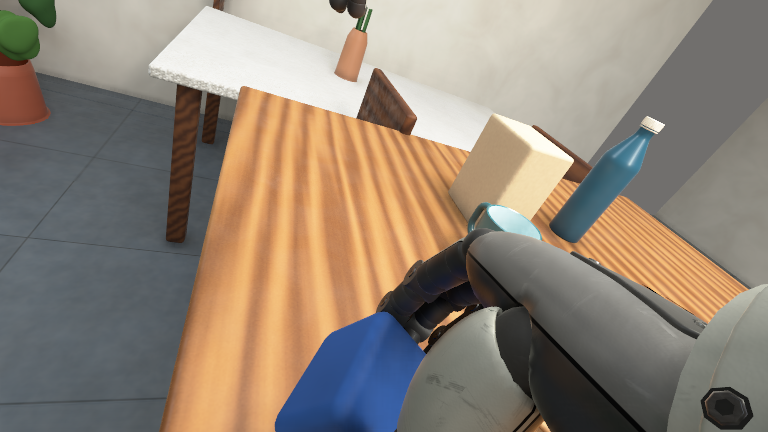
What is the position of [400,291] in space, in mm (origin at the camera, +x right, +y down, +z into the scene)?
(7, 32, 151)

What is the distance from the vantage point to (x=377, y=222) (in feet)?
1.69

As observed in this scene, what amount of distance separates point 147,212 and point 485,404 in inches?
72.69

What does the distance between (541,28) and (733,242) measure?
380.8 centimetres

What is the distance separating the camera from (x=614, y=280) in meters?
0.07

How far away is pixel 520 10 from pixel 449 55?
576 millimetres

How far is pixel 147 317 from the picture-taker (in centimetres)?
120.5

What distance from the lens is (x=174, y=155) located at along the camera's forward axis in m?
1.27

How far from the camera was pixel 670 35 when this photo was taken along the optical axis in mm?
2951

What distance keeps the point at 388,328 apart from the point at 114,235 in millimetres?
1667

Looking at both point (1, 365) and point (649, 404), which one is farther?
point (1, 365)

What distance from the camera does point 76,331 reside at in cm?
108.9

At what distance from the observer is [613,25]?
9.130ft

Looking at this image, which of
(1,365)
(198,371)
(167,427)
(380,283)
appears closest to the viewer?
(167,427)

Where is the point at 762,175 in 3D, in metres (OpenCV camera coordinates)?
(4.380, -0.469, 4.126)

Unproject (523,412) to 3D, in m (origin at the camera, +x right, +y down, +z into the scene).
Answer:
(0.026, 0.037, 0.068)

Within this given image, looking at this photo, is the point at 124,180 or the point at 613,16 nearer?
the point at 124,180

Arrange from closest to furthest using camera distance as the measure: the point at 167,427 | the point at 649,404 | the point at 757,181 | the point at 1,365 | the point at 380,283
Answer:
1. the point at 649,404
2. the point at 167,427
3. the point at 380,283
4. the point at 1,365
5. the point at 757,181

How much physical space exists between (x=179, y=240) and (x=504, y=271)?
166.0 centimetres

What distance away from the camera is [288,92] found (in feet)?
4.21

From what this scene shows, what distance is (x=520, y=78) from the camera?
9.436 feet

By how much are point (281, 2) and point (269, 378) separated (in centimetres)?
245.8

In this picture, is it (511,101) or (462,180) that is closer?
(462,180)
